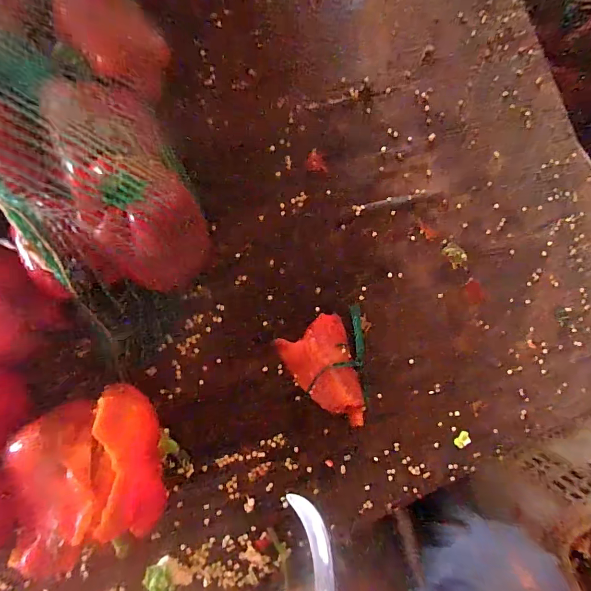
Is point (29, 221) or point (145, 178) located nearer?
point (29, 221)

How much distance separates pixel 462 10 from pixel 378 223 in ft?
0.895

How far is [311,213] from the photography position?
0.386 m

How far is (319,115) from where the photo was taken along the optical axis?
1.279 feet

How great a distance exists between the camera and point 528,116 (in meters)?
0.393

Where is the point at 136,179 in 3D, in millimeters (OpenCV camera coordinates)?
(-137, -102, 344)

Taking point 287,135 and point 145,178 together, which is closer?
point 145,178

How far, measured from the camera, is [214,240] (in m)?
0.378

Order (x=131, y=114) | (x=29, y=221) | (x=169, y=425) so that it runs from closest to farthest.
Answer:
(x=29, y=221), (x=131, y=114), (x=169, y=425)

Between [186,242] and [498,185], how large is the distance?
338mm

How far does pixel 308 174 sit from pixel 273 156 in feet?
0.131

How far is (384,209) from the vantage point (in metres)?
0.386

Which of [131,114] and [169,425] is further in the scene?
[169,425]

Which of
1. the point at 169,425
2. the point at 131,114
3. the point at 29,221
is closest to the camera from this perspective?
the point at 29,221

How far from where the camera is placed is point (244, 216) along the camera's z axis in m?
0.383

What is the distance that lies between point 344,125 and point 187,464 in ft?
1.233

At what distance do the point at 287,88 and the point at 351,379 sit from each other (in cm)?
31.2

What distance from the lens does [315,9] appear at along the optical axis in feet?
1.302

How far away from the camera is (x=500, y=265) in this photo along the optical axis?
1.283 ft

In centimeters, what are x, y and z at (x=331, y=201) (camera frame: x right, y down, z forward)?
(3.9, -9.9, 38.6)

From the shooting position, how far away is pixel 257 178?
1.260ft

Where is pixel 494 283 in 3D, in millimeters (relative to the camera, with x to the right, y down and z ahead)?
(224, -14, 392)

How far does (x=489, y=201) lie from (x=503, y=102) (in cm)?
12.0
